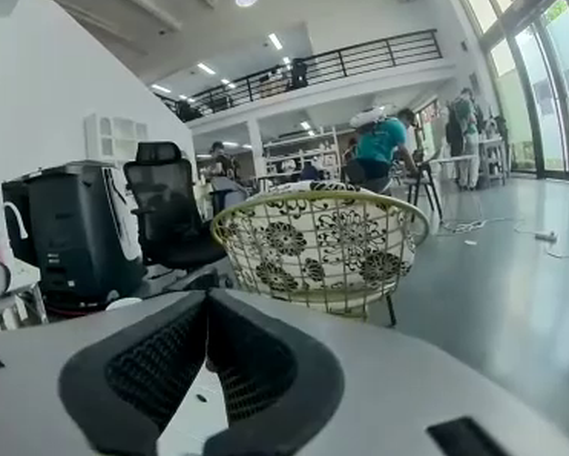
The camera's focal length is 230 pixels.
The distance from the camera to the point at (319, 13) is 4.19 m.
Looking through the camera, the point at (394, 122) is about 2.61 m away.
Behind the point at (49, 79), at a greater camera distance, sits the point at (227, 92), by 4.11 m.
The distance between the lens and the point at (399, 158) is 2.87 m.
